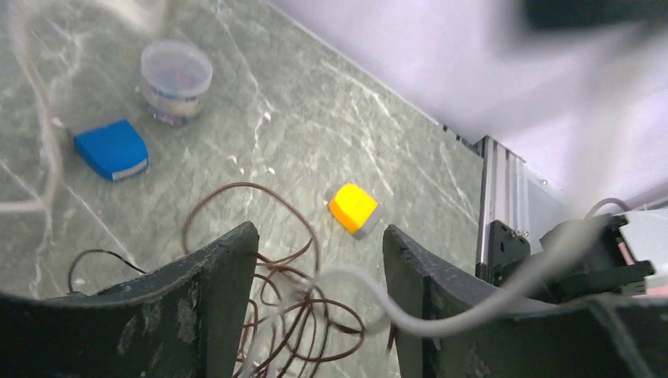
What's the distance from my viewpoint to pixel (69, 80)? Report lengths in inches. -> It's 12.1 inches away.
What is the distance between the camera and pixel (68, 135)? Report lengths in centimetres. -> It's about 28.3 centimetres away.
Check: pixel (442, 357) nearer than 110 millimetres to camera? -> yes
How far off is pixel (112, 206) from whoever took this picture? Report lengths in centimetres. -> About 27.1 centimetres.
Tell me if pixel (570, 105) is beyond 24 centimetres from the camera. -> yes
